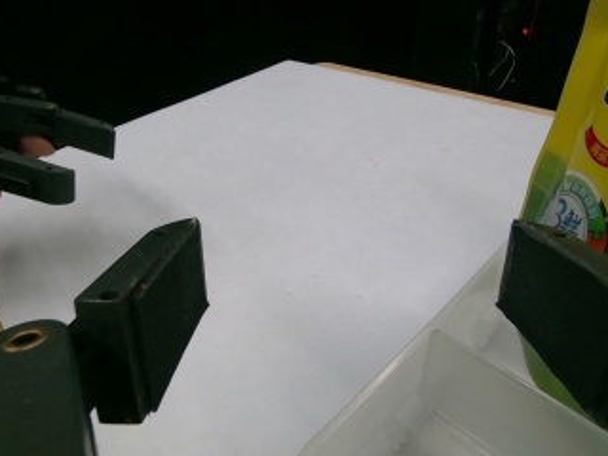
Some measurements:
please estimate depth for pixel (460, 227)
Its depth is about 12.1 inches.
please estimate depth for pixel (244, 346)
Its depth is about 9.8 inches.
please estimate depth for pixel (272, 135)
Its depth is about 18.5 inches.
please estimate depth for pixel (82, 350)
Its depth is about 2.7 inches.
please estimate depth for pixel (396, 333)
Its depth is about 9.5 inches.
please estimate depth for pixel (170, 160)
Its depth is about 17.9 inches.
